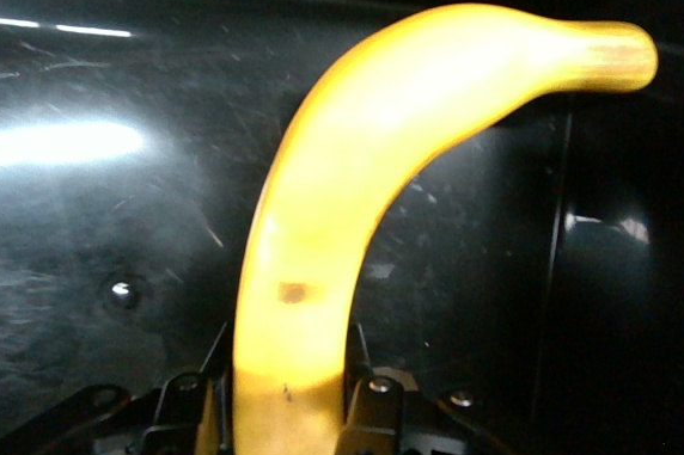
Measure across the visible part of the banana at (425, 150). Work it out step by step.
Physical span ≈ 13.5 cm
Edge pixels: (233, 383), (537, 16)
Span in the image = √((537 - 233)² + (383 - 16)²) = 477 px
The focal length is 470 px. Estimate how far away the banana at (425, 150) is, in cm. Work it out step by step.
Depth = focal length × physical span / span in the image = 470 × 13.5 / 477 = 13.3 cm
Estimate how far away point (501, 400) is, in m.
0.19
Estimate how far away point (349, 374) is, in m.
0.13
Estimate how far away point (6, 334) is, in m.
0.16
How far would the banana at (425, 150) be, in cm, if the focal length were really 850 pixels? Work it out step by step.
Depth = focal length × physical span / span in the image = 850 × 13.5 / 477 = 24.1 cm
